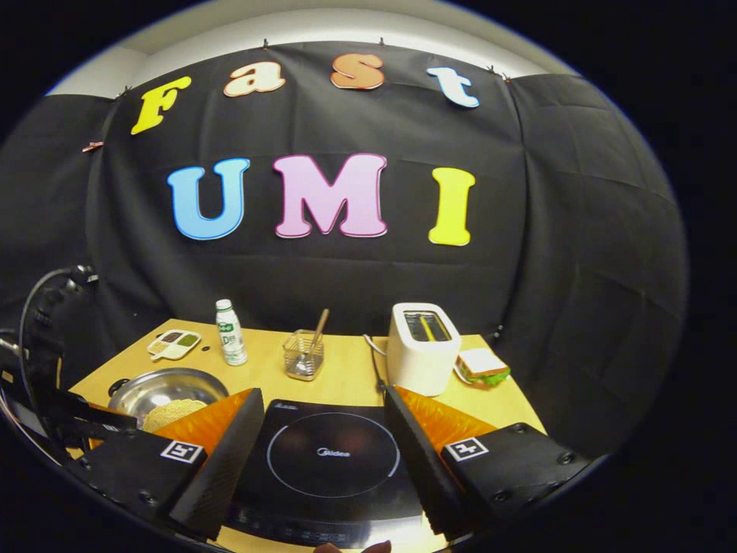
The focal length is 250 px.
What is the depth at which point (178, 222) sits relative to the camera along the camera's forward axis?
0.685m

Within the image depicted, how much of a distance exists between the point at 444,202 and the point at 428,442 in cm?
88.6

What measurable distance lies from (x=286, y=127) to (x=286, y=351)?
2.686 feet

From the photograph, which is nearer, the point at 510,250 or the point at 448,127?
the point at 448,127

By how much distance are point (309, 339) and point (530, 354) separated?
879 millimetres

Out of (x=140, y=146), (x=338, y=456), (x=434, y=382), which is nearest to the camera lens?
(x=338, y=456)

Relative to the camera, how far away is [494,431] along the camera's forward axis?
0.071 m

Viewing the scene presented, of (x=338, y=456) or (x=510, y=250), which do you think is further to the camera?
(x=510, y=250)

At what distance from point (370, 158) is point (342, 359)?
29.11 inches

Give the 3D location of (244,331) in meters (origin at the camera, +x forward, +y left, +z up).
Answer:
(0.747, 0.417, -0.215)

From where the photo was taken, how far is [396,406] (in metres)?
0.119

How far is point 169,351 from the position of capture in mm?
524

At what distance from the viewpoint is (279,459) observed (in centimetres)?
25.3

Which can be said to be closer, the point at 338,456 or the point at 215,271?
the point at 338,456

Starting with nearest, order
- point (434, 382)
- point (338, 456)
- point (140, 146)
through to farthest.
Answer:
1. point (338, 456)
2. point (434, 382)
3. point (140, 146)

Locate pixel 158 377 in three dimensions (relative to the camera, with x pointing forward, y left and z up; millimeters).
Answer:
(328, 421, -241)

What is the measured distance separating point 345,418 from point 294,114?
102.9 cm

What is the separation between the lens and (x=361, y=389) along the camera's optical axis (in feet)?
1.684

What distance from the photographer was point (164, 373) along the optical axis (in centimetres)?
34.0

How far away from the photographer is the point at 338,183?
2.578 feet

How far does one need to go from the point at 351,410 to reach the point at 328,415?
0.141 feet

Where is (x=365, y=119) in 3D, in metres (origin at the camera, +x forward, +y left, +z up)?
(0.729, -0.019, 0.645)

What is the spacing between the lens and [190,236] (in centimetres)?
71.2
